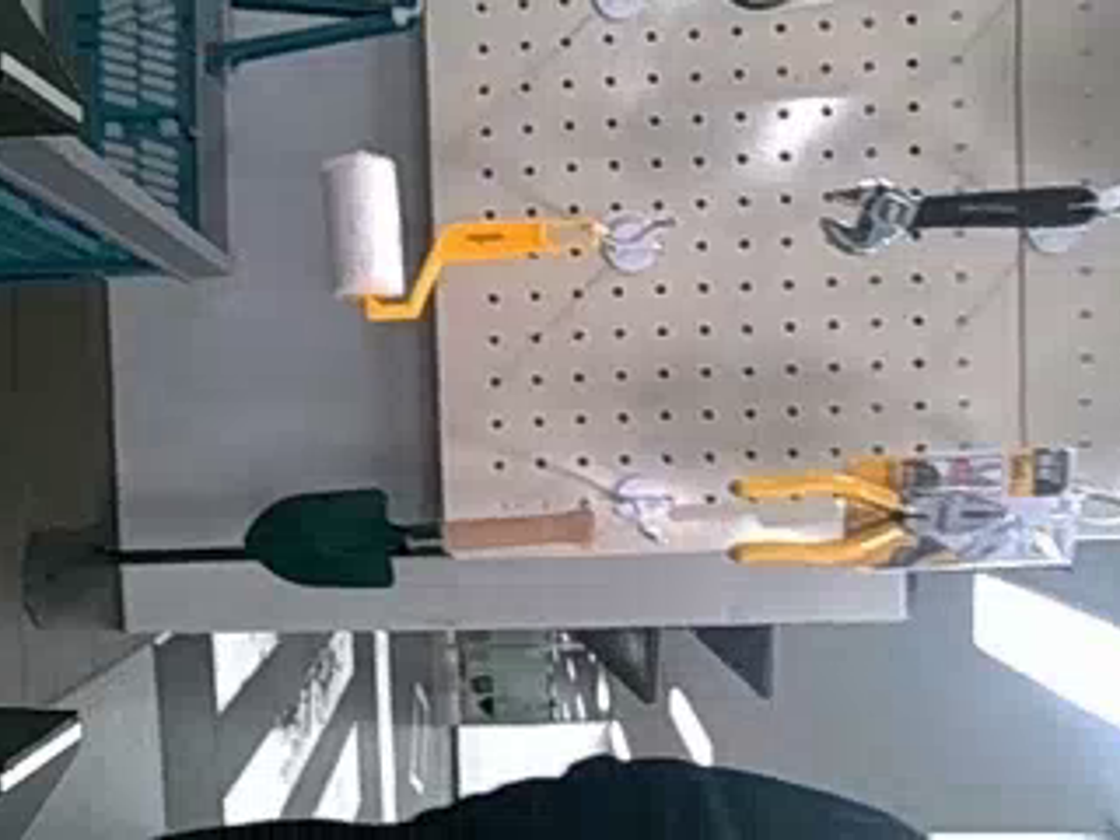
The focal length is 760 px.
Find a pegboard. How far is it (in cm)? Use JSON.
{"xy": [782, 355], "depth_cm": 51.9}
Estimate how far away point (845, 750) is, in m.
2.64
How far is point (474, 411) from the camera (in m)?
0.53
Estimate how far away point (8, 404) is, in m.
0.46
